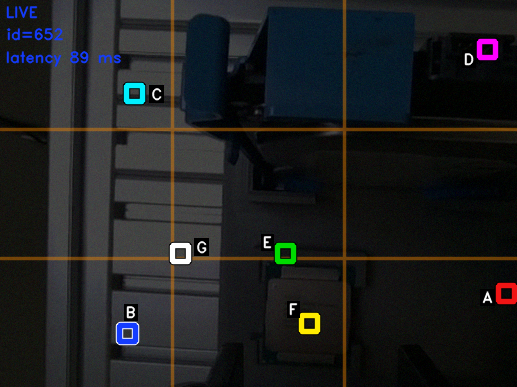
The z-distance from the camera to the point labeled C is 9.7 inches.
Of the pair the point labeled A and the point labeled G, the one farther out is the point labeled G.
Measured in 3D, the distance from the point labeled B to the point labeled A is 7.8 inches.
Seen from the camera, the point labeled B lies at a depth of 9.6 inches.
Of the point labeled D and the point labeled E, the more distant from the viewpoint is the point labeled E.
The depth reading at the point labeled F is 8.5 inches.
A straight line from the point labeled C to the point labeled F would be 5.9 inches long.
